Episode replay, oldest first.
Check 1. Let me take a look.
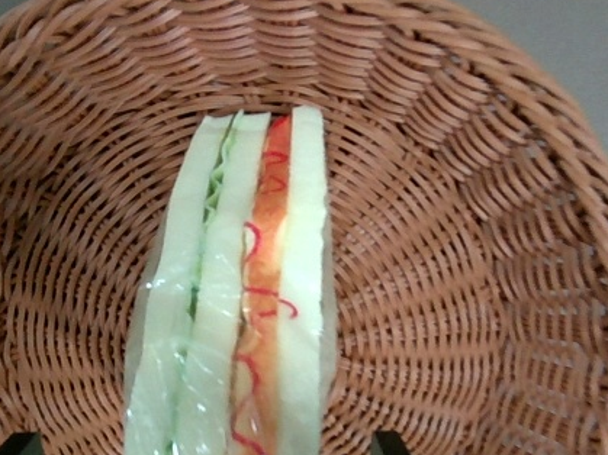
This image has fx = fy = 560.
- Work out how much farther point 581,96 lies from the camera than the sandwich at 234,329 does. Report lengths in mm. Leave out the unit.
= 91
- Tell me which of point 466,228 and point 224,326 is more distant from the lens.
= point 466,228
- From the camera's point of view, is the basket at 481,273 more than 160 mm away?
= Yes.
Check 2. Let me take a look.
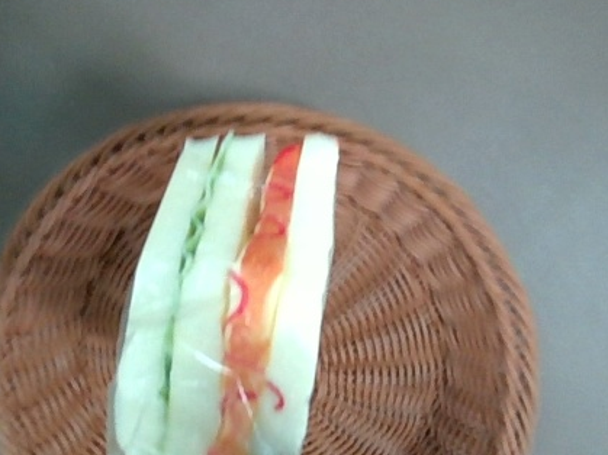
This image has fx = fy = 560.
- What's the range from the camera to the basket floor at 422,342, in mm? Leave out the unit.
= 325
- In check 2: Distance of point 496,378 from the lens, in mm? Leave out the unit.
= 289
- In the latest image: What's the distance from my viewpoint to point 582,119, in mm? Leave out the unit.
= 315
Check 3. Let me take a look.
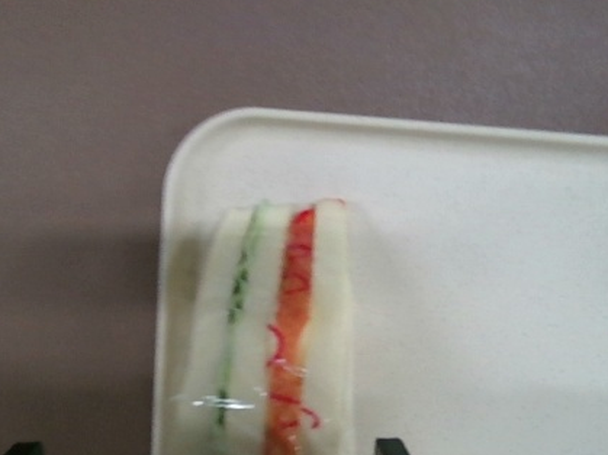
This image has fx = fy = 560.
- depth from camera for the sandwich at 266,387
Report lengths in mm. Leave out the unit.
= 165
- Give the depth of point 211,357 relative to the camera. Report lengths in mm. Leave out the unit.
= 174
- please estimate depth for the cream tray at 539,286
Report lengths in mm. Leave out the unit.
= 214
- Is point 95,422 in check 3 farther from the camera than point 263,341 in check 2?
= Yes.
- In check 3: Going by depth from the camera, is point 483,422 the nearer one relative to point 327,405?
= No.
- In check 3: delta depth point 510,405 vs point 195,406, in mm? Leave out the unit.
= 54
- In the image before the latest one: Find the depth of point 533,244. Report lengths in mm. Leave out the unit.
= 327
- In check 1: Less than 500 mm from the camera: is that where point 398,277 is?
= Yes.
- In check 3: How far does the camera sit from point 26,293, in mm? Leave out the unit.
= 233
